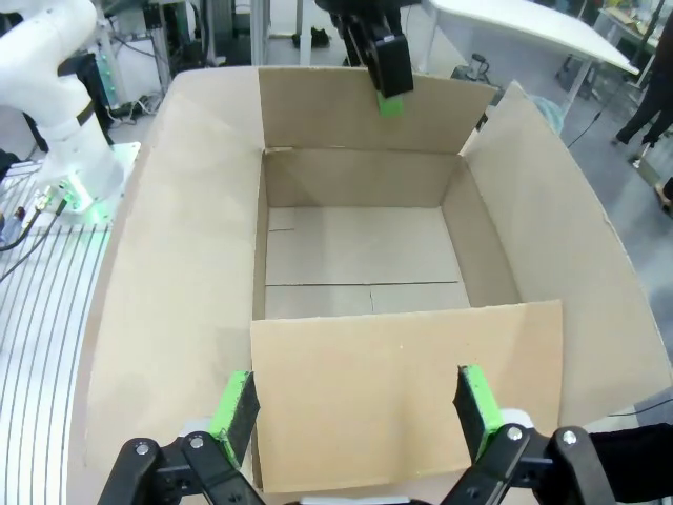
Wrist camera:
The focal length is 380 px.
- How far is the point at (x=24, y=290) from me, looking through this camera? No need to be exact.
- Seen from the camera, the point at (x=24, y=290) lies at a depth of 23 in.
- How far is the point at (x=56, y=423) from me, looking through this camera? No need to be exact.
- Seen from the camera, the point at (x=56, y=423) lies at a depth of 18 in.
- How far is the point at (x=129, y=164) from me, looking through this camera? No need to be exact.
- Seen from the camera, the point at (x=129, y=164) lies at a depth of 30 in.
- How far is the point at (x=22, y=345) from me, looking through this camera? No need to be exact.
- Seen from the camera, the point at (x=22, y=345) lies at a depth of 21 in.
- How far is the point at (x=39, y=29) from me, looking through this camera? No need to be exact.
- Seen from the camera, the point at (x=39, y=29) lies at a depth of 15 in.
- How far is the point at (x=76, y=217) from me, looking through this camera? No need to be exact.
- Seen from the camera, the point at (x=76, y=217) lies at a depth of 27 in.
